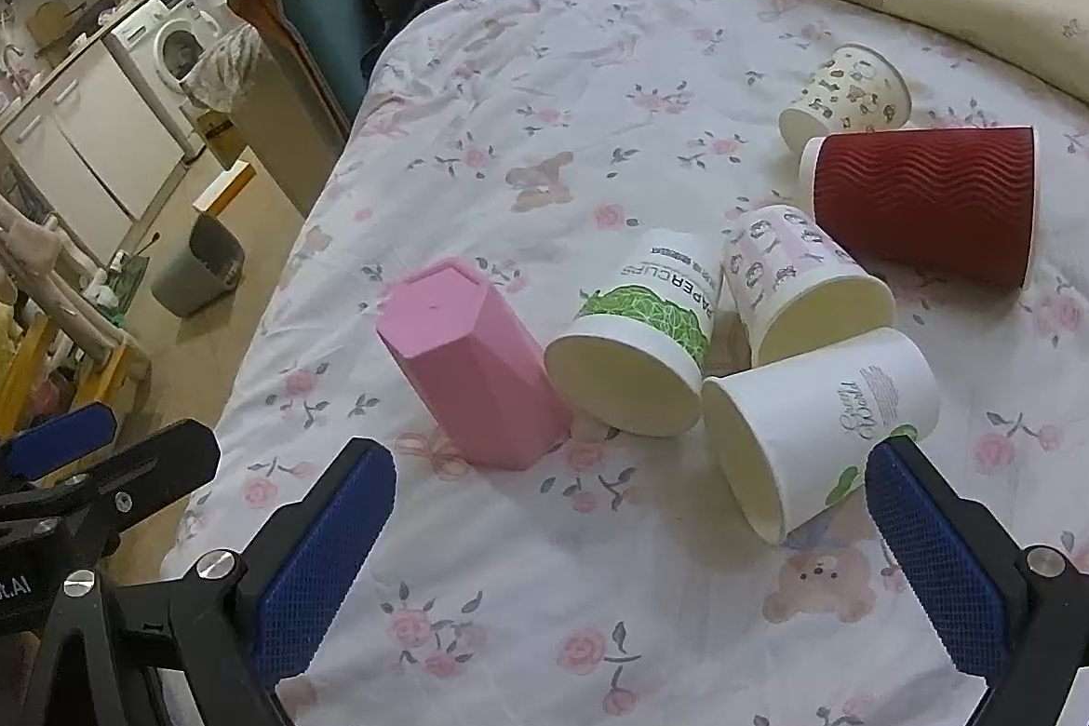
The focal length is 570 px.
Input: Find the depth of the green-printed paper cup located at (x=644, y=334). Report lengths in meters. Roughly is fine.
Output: 0.23
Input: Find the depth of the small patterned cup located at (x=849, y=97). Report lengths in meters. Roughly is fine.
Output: 0.32
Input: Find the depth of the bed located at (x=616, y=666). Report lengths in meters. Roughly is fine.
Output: 0.19
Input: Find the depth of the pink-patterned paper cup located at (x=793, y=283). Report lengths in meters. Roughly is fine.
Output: 0.22
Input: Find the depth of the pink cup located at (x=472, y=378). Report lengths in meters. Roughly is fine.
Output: 0.22
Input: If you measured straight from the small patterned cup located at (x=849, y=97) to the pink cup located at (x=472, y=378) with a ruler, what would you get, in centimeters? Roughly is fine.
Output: 27
